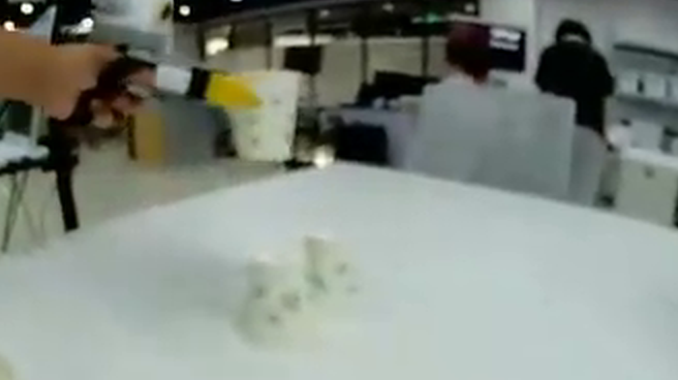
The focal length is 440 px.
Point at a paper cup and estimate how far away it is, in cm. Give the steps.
Pixel: (263, 131)
Endpoints: (258, 159), (266, 70)
Span in the image = sqrt((266 - 258)**2 + (159 - 70)**2) = 89 px
Physical span ~ 8.3 cm
Depth = focal length * physical span / span in the image = 440 * 8.3 / 89 = 41.0 cm
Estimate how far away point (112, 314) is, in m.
0.448
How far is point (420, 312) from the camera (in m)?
0.449
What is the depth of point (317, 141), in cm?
553.1
